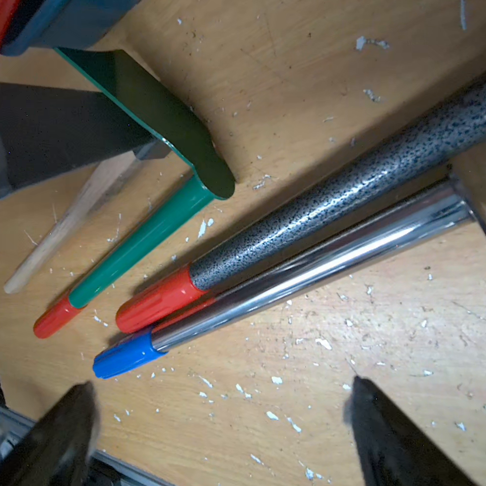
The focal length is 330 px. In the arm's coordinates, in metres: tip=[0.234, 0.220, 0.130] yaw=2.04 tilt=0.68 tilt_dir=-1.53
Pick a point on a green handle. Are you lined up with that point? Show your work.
Green handle: at (192, 196)
Spot straight below the gripper: (330, 281)
Gap right in the picture: about -0.094 m
Gap up in the picture: about 0.034 m
Picture right, in the arm's axes = (cos(yaw), sin(yaw)) = (cos(2.04), sin(2.04)) = (-0.452, 0.892)
Picture up, in the arm's axes = (-sin(yaw), cos(yaw)) = (-0.892, -0.452)
Move = gap right * picture right + gap up * picture up = -0.094 * (-0.452, 0.892) + 0.034 * (-0.892, -0.452) = (0.012, -0.099) m
Target = tip + move = (0.234, 0.220) + (0.012, -0.099) = (0.246, 0.121) m
Length of the move = sqrt(0.012^2 + (-0.099)^2) = 0.100 m
Lined up (within 0.02 m)? 0.100 >= 0.02, so no
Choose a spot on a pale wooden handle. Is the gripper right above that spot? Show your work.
Pale wooden handle: at (74, 221)
Spot straight below the gripper: (330, 281)
Gap right in the picture: about -0.243 m
Gap up in the picture: about -0.002 m
Picture right, in the arm's axes = (cos(yaw), sin(yaw)) = (cos(2.04), sin(2.04)) = (-0.452, 0.892)
Picture up, in the arm's axes = (-sin(yaw), cos(yaw)) = (-0.892, -0.452)
Move = gap right * picture right + gap up * picture up = -0.243 * (-0.452, 0.892) + (-0.002) * (-0.892, -0.452) = (0.112, -0.216) m
Target = tip + move = (0.234, 0.220) + (0.112, -0.216) = (0.346, 0.004) m
Length of the move = sqrt(0.112^2 + (-0.216)^2) = 0.243 m
Lined up (within 0.02 m)? 0.243 >= 0.02, so no
